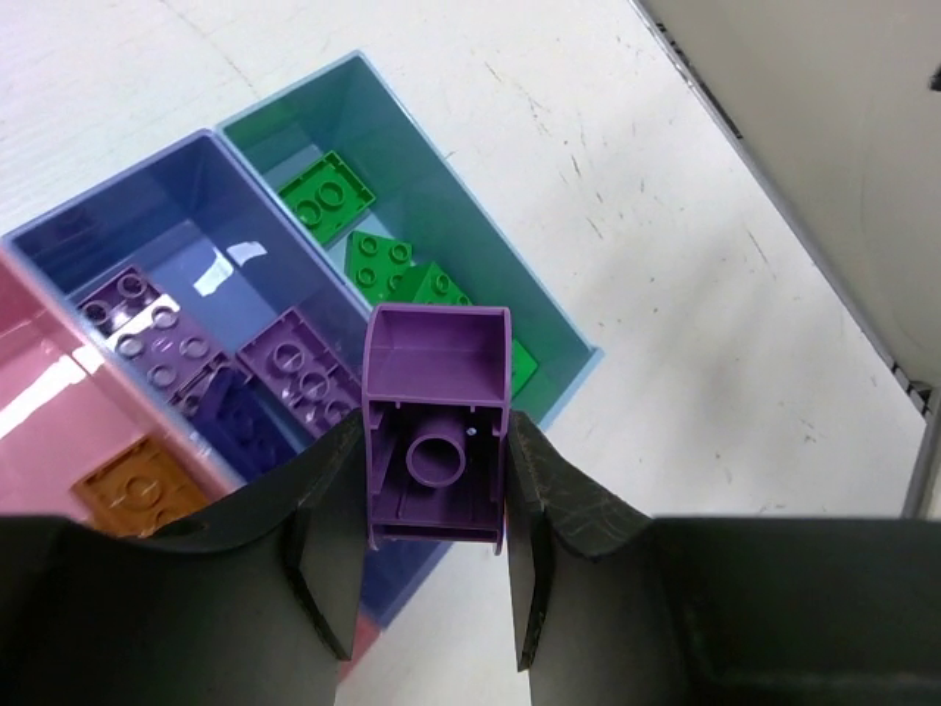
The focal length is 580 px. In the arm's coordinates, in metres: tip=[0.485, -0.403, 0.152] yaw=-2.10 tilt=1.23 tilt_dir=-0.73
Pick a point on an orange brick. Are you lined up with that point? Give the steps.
Orange brick: at (140, 487)
Going straight down, the gripper lands at: (438, 423)
Offset right in the picture: about -0.065 m
Offset up in the picture: about -0.013 m
Picture right, in the arm's axes = (cos(yaw), sin(yaw)) = (cos(-2.10), sin(-2.10)) = (-0.505, -0.863)
Picture up, in the arm's axes = (-sin(yaw), cos(yaw)) = (0.863, -0.505)
Move = offset right * picture right + offset up * picture up = -0.065 * (-0.505, -0.863) + (-0.013) * (0.863, -0.505) = (0.022, 0.063) m
Target = tip + move = (0.485, -0.403) + (0.022, 0.063) = (0.507, -0.340) m
Distance to move = sqrt(0.022^2 + 0.063^2) = 0.067 m
Lined up (within 0.02 m)? 0.067 >= 0.02, so no
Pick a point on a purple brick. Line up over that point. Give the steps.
Purple brick: at (437, 419)
Going straight down, the gripper lands at: (438, 423)
Offset right in the picture: about -0.008 m
Offset up in the picture: about -0.002 m
Picture right, in the arm's axes = (cos(yaw), sin(yaw)) = (cos(-2.10), sin(-2.10)) = (-0.505, -0.863)
Picture up, in the arm's axes = (-sin(yaw), cos(yaw)) = (0.863, -0.505)
Move = offset right * picture right + offset up * picture up = -0.008 * (-0.505, -0.863) + (-0.002) * (0.863, -0.505) = (0.002, 0.008) m
Target = tip + move = (0.485, -0.403) + (0.002, 0.008) = (0.487, -0.395) m
Distance to move = sqrt(0.002^2 + 0.008^2) = 0.008 m
Lined up before the move (within 0.02 m)? 0.008 < 0.02, so yes
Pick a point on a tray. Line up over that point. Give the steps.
Tray: at (474, 206)
Going straight down, the gripper lands at: (438, 423)
Offset right in the picture: about 0.044 m
Offset up in the picture: about 0.107 m
Picture right, in the arm's axes = (cos(yaw), sin(yaw)) = (cos(-2.10), sin(-2.10)) = (-0.505, -0.863)
Picture up, in the arm's axes = (-sin(yaw), cos(yaw)) = (0.863, -0.505)
Move = offset right * picture right + offset up * picture up = 0.044 * (-0.505, -0.863) + 0.107 * (0.863, -0.505) = (0.070, -0.092) m
Target = tip + move = (0.485, -0.403) + (0.070, -0.092) = (0.555, -0.495) m
Distance to move = sqrt(0.070^2 + (-0.092)^2) = 0.116 m
Lined up before the move (within 0.02 m)? 0.116 >= 0.02, so no
